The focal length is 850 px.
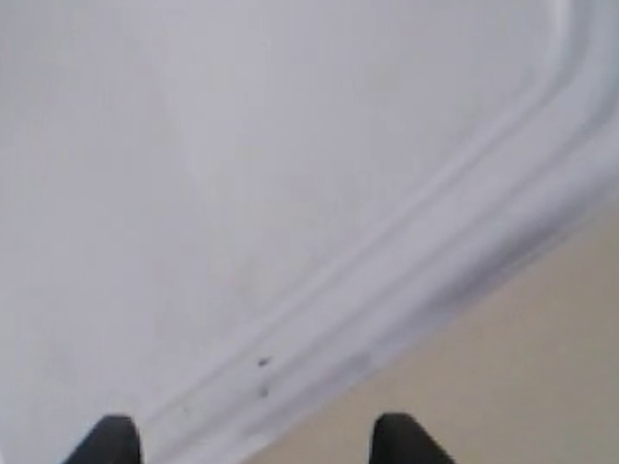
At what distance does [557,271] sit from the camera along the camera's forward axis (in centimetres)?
17.0

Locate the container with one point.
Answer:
(226,130)

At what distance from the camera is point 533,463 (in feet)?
0.576

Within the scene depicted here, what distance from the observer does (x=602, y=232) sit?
0.165 meters

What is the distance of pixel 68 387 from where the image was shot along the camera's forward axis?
0.600 feet

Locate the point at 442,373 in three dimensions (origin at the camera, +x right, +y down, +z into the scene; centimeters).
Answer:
(2.9, 3.1, 18.9)

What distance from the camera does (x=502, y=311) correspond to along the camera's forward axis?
0.179 metres

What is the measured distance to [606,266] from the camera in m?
0.164

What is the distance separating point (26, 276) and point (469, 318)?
0.327ft

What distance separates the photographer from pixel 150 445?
0.175 metres

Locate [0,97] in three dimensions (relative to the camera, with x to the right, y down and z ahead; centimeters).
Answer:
(-7.2, -3.1, 19.6)

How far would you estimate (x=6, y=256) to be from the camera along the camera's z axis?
196 mm

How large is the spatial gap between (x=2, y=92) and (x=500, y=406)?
0.132 m
